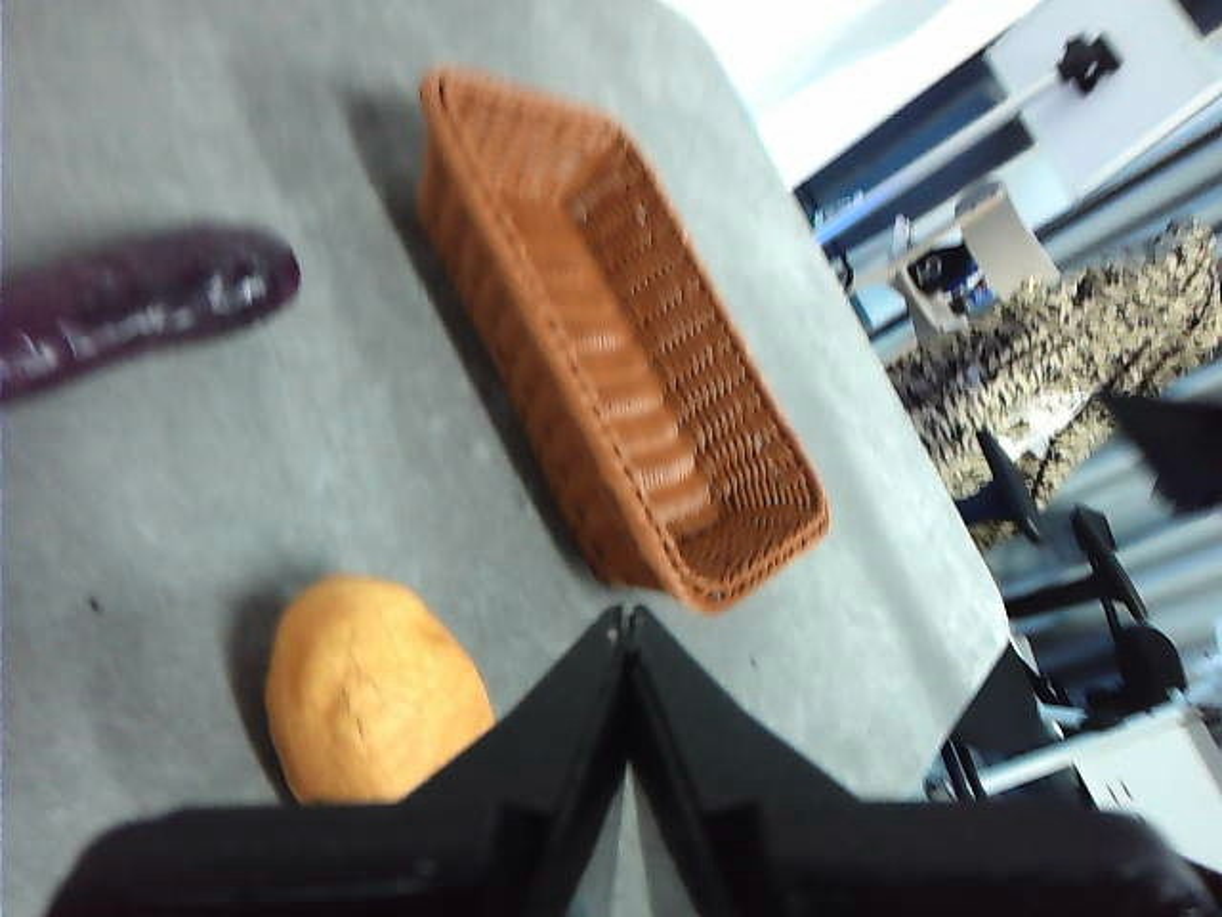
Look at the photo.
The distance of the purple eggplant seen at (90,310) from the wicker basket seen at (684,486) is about 31.3cm.
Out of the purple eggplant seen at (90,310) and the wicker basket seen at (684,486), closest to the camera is the purple eggplant.
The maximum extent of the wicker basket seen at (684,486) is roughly 28.9cm.
